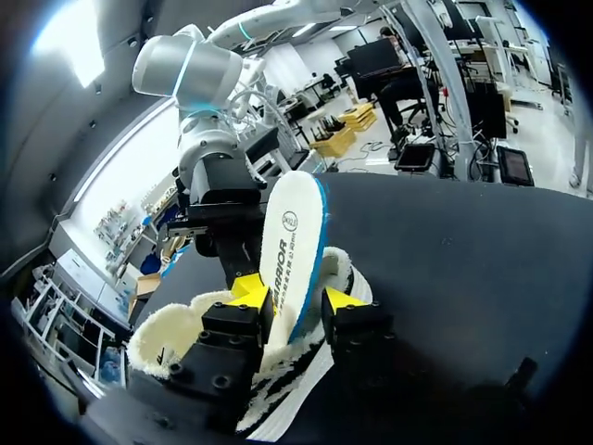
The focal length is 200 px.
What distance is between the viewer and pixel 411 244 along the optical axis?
6.90 inches

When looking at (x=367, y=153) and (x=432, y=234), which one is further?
(x=367, y=153)

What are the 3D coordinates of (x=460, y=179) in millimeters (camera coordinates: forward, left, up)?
(784, -889, 209)

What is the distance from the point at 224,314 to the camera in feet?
0.246

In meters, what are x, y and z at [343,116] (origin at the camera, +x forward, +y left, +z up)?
(2.363, -0.607, 1.374)

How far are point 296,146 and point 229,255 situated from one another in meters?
1.993

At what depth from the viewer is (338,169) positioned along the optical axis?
199.4 cm

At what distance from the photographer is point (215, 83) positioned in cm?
19.4

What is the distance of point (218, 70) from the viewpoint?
7.14 inches

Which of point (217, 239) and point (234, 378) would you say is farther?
point (217, 239)

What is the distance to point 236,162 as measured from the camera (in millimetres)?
208

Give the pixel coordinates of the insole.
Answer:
[292, 245]

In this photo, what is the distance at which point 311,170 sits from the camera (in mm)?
1820

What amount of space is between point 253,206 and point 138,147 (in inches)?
187.14

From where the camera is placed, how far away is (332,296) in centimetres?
9.9

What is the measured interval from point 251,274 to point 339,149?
7.262 feet

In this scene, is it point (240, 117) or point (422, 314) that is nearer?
point (422, 314)

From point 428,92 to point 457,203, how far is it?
0.908 meters
